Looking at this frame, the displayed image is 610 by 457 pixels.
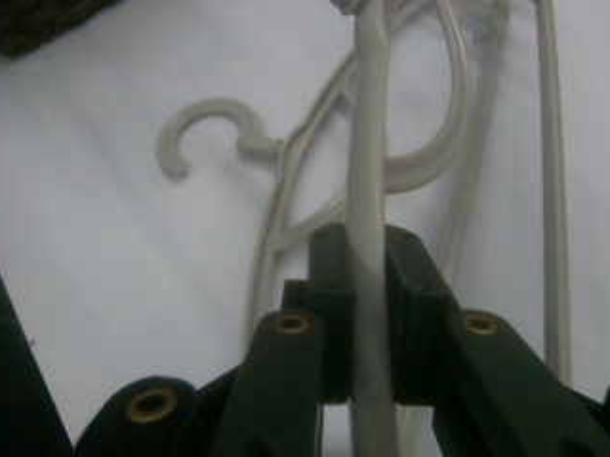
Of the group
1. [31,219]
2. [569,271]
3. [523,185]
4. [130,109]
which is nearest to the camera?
[569,271]

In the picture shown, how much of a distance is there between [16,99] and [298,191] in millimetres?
217

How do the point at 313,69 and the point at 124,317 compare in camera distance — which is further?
the point at 313,69

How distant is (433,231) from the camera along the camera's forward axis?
8.51 inches

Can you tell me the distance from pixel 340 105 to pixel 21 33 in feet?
0.775

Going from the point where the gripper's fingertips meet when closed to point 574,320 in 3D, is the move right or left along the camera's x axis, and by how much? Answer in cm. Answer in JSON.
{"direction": "right", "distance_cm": 11.3}

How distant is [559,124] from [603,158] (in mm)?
30

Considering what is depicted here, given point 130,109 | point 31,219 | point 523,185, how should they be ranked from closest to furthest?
1. point 523,185
2. point 31,219
3. point 130,109

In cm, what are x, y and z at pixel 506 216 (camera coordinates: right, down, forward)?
(10.7, -0.7, 21.5)

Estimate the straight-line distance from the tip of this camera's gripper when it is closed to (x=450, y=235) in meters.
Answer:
0.119

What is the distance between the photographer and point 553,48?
0.850 feet

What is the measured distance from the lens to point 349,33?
0.943ft

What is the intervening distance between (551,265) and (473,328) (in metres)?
0.162

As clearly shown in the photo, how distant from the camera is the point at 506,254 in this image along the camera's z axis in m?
0.206

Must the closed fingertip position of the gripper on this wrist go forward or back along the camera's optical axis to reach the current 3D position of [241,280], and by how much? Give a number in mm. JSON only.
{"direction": "forward", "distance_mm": 106}

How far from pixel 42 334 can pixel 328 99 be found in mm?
204

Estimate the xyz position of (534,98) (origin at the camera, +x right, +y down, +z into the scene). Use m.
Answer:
(0.140, -0.079, 0.245)

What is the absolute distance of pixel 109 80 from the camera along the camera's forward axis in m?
0.293

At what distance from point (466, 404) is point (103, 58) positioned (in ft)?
1.090

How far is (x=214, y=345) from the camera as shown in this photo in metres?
0.204

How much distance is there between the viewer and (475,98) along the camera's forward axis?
0.245 metres

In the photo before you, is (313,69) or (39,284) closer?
(39,284)

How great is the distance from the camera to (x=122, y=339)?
21.2 cm

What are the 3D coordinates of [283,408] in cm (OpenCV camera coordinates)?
(-0.3, 2.2, 5.1)

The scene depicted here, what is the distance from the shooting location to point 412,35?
0.279m

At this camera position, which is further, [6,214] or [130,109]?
[130,109]

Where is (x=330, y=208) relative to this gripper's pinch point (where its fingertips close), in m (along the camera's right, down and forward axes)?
(0.001, -0.017, 0.112)
